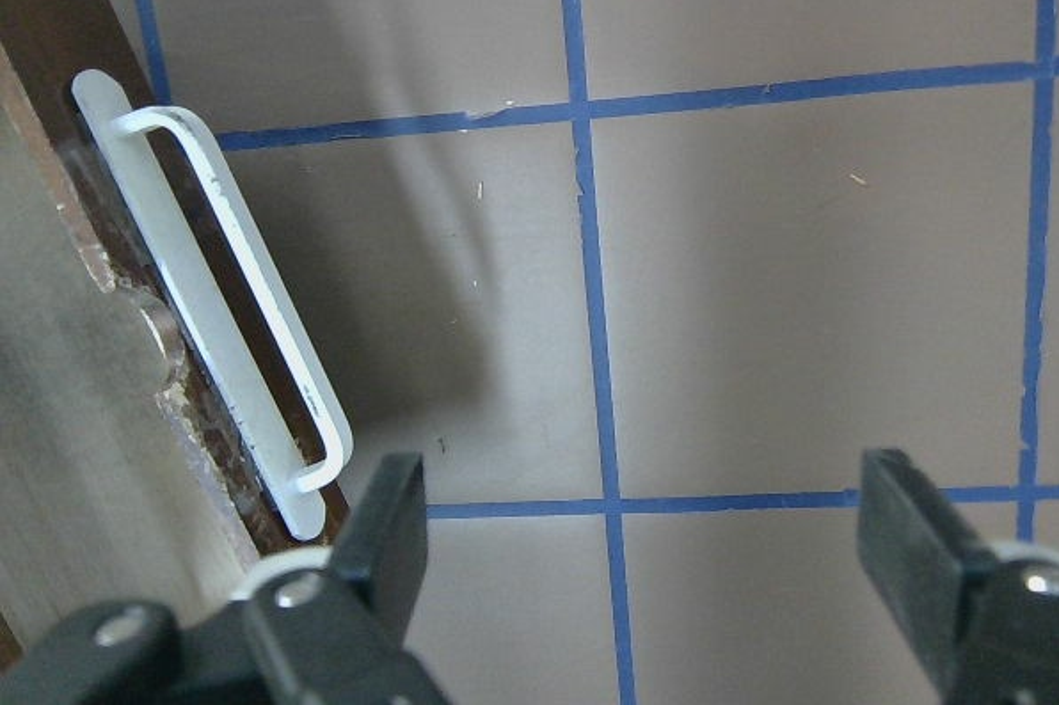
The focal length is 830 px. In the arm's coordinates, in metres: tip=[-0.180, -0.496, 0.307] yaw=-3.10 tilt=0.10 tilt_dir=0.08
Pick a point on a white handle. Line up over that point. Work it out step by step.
White handle: pixel (119, 128)
Spot straight below the gripper: (670, 229)
Offset right in the image: about -0.204 m
Offset up in the image: about 0.064 m
Image right, in the arm's axes = (cos(yaw), sin(yaw)) = (cos(-3.10), sin(-3.10)) = (-0.999, -0.042)
Image up, in the arm's axes = (-sin(yaw), cos(yaw)) = (0.042, -0.999)
Move = offset right * image right + offset up * image up = -0.204 * (-0.999, -0.042) + 0.064 * (0.042, -0.999) = (0.206, -0.055) m
Goal = tip + move = (-0.180, -0.496) + (0.206, -0.055) = (0.026, -0.551) m
Distance to move = sqrt(0.206^2 + (-0.055)^2) = 0.213 m
Lined up to begin with (within 0.02 m)? 0.213 >= 0.02, so no
